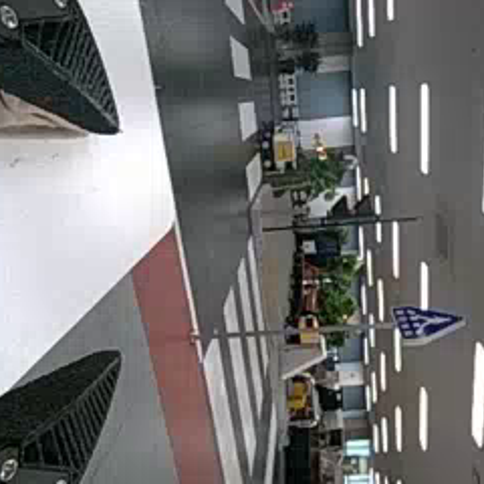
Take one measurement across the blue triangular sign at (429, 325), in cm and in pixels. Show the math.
True span ≈ 45.1 cm
Edge pixels: (398, 325), (462, 325)
Span in pixels = 462 - 398 = 64 px
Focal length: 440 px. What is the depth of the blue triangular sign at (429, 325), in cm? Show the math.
Distance from the camera = focal length * true span / span in pixels = 440 * 45.1 / 64 = 310.1 cm
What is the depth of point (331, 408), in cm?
1122.4
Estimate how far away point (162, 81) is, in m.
3.21
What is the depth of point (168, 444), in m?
2.73
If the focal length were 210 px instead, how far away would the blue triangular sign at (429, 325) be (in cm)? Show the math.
Distance from the camera = focal length * true span / span in pixels = 210 * 45.1 / 64 = 148.0 cm
